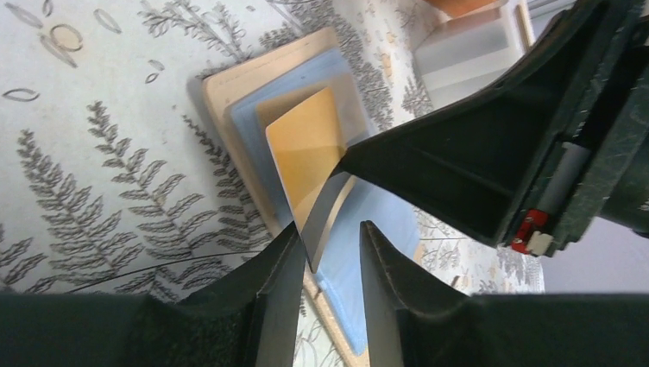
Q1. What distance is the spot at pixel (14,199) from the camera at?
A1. 9.3 cm

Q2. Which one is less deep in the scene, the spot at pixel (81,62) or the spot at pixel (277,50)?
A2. the spot at pixel (81,62)

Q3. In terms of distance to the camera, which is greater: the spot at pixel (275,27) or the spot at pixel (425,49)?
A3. the spot at pixel (425,49)

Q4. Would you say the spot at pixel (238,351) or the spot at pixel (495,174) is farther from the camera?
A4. the spot at pixel (495,174)

